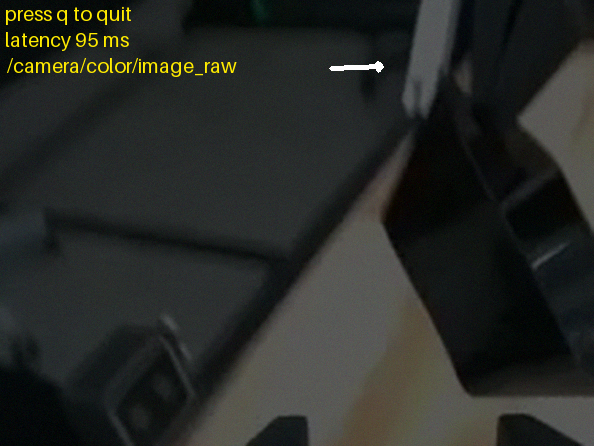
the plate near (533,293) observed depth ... 0.20 m.
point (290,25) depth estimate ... 0.77 m.
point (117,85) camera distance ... 3.08 m.
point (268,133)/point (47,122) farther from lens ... Point (47,122).
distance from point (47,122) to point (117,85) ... 0.28 m.
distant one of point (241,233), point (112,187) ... Point (112,187).
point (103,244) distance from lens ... 2.22 m.
